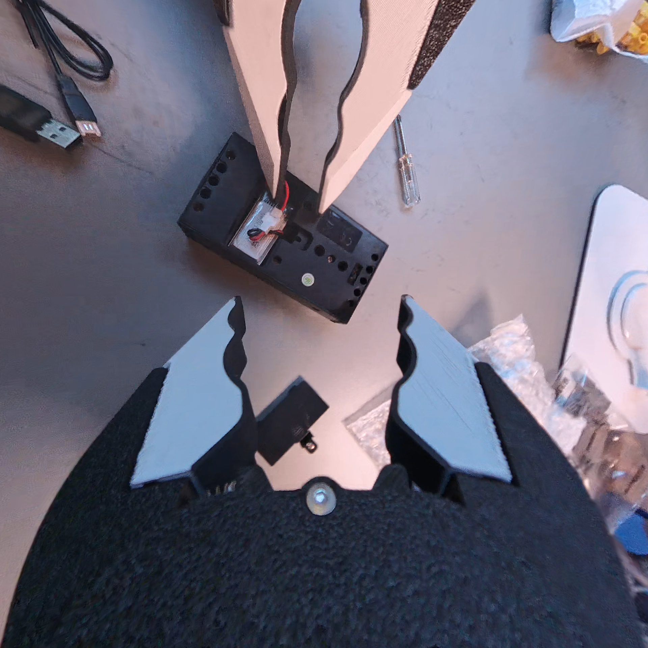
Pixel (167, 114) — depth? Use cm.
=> 15.1 centimetres
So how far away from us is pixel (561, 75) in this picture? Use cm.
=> 23.3 centimetres
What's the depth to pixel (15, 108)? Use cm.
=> 12.4 centimetres
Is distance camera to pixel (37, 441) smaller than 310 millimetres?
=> Yes
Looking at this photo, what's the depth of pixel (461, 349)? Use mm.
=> 96 millimetres
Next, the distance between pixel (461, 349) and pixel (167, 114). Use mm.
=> 192 millimetres
